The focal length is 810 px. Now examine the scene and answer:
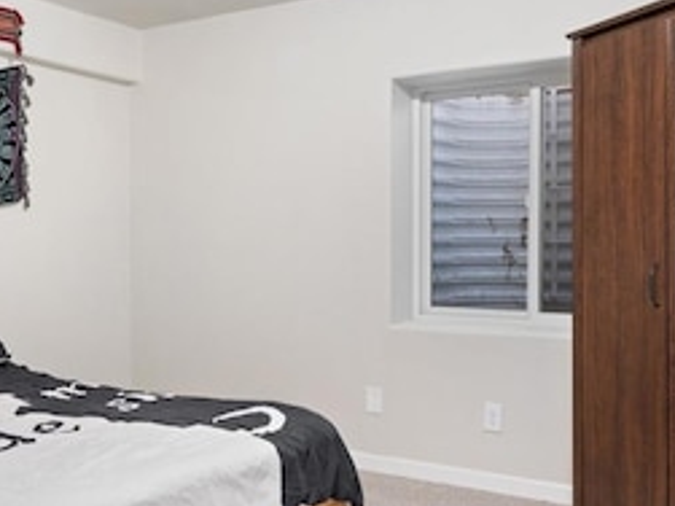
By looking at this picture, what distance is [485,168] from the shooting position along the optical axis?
4.00 metres

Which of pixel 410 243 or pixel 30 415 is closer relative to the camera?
pixel 30 415

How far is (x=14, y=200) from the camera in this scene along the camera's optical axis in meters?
3.88

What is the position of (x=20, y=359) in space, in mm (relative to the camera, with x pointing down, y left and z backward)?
(536, 1605, -3934)

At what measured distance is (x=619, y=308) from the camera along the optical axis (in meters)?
2.84

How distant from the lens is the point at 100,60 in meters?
4.30

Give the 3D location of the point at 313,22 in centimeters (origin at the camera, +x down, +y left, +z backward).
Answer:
(-113, 14, -408)

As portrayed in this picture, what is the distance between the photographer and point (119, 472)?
2.02m

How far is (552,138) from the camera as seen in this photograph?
12.4ft

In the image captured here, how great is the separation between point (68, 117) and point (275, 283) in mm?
1414

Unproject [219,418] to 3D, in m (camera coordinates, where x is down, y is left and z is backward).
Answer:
(0.54, 0.39, -2.61)

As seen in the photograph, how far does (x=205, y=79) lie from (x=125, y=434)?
250 cm

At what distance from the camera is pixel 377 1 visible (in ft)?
12.8

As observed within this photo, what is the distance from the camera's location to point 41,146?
13.3 feet

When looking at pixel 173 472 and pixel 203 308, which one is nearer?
pixel 173 472

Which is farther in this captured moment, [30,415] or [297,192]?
[297,192]

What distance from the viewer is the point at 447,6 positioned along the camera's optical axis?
148 inches

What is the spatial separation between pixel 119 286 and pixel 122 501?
9.30 feet

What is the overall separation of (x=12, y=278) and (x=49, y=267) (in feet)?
0.81

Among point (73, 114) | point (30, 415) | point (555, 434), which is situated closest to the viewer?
point (30, 415)

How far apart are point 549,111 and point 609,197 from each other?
3.35 ft

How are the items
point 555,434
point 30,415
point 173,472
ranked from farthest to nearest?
point 555,434 > point 30,415 > point 173,472

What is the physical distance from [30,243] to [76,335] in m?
0.58
